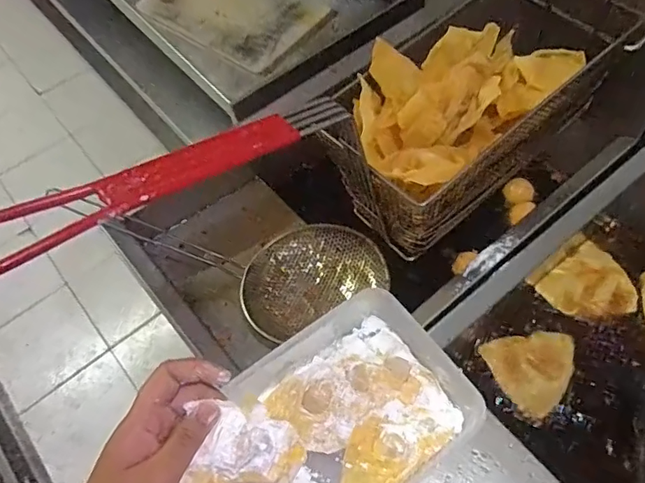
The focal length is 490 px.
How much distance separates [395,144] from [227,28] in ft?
1.60

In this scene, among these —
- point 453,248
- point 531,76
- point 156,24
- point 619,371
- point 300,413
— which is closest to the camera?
point 300,413

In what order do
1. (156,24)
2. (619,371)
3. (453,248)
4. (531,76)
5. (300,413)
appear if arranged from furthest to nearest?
(156,24) > (453,248) > (619,371) > (531,76) > (300,413)

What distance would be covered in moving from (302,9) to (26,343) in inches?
50.13

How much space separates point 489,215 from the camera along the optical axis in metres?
0.74

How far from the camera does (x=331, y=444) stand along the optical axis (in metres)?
0.46

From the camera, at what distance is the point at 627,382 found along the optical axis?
23.60 inches

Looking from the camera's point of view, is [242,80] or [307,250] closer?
[307,250]

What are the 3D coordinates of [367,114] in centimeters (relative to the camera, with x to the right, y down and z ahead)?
(4.8, -12.7, 50.9)

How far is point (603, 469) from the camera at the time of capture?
1.790 feet

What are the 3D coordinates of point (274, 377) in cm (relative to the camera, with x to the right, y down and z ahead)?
(-4.6, 13.5, 47.7)

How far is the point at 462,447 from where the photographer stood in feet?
1.75

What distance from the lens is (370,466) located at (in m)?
0.45

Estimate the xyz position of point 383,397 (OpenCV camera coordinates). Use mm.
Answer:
(62, 157, 475)

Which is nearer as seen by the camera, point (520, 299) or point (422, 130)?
point (422, 130)

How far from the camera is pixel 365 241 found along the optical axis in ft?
2.17

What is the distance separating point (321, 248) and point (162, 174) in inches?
14.69

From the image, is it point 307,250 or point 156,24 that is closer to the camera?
point 307,250

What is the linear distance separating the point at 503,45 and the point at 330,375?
44.5 centimetres

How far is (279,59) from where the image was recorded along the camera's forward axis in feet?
2.72

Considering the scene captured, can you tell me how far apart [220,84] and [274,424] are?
620 millimetres

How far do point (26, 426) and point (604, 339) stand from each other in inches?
58.67

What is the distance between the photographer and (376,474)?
1.457 ft
